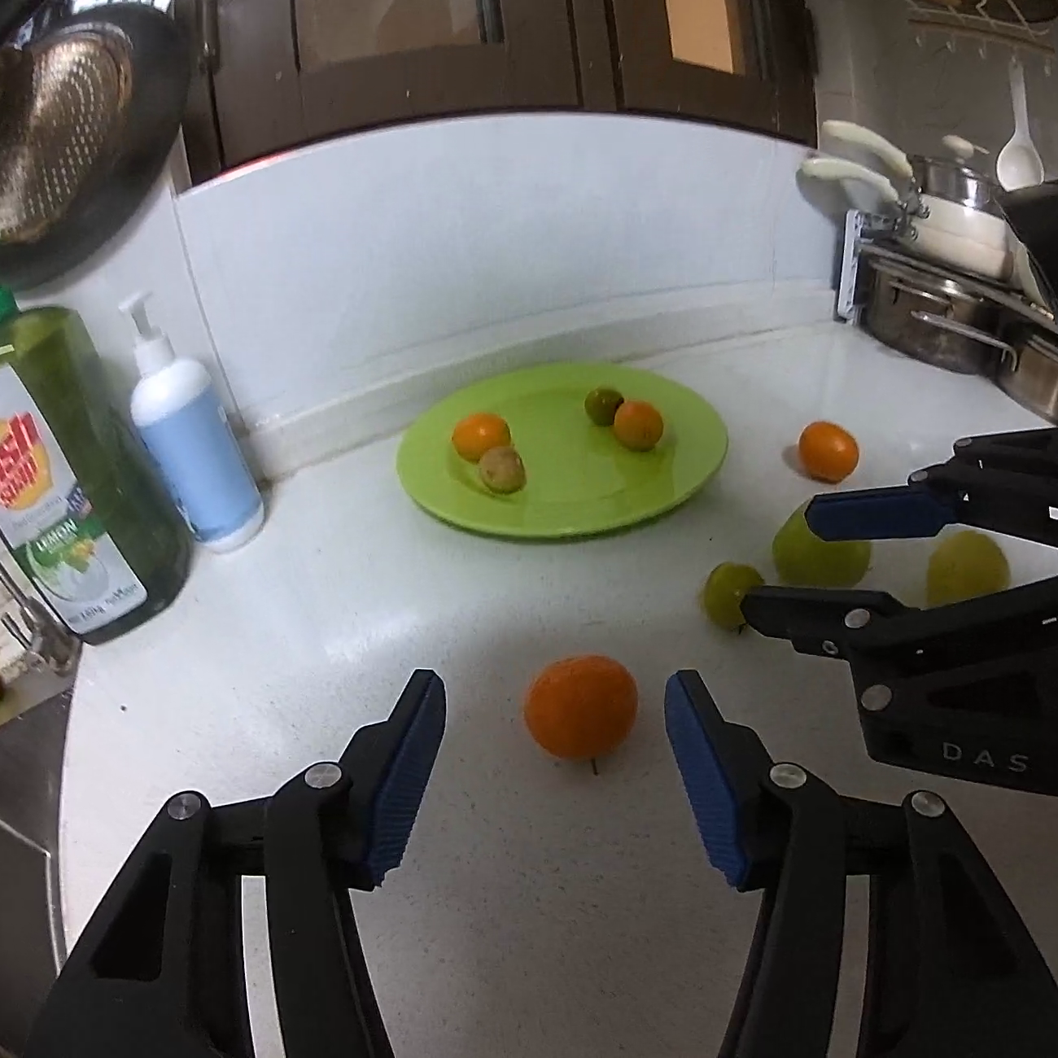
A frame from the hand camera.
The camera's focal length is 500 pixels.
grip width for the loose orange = 39 mm
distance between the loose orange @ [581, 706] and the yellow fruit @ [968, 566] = 192 mm
